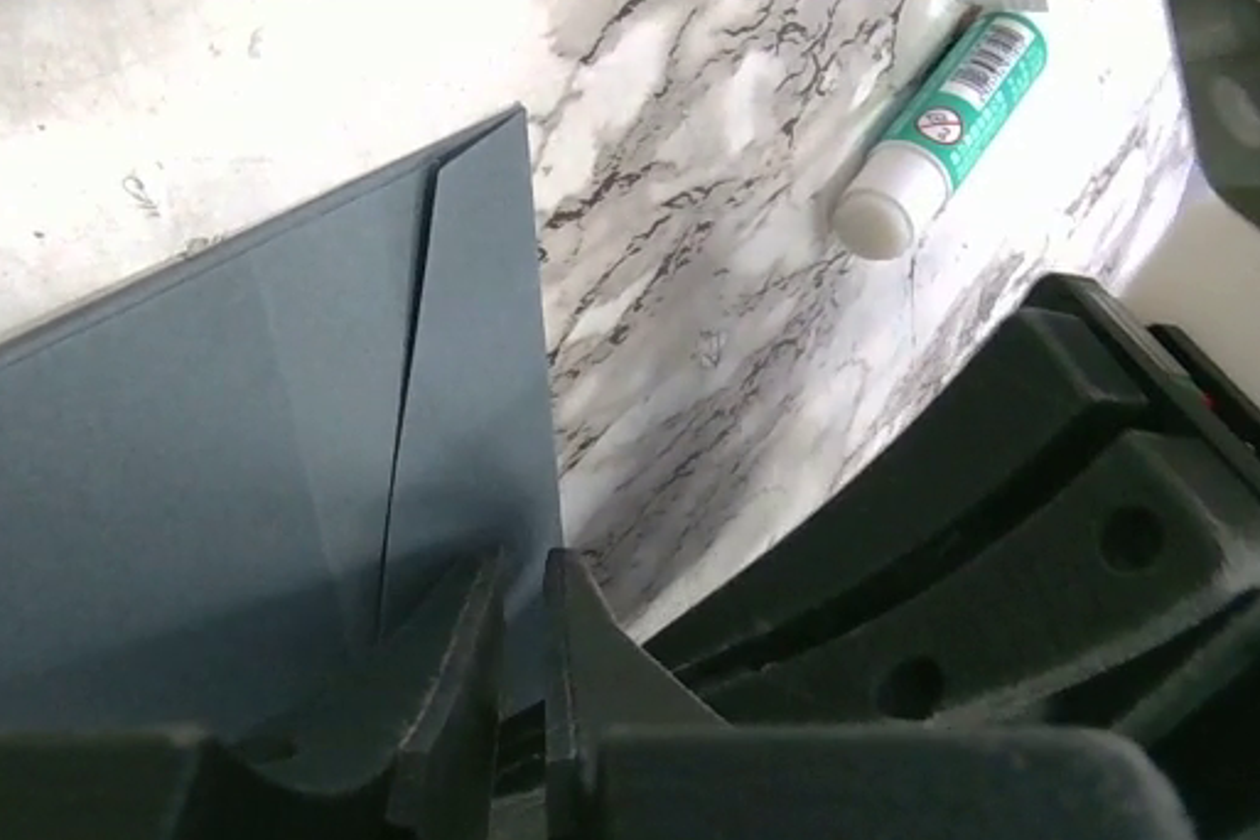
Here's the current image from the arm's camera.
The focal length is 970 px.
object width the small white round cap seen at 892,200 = 23mm
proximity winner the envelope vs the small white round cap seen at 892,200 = the envelope
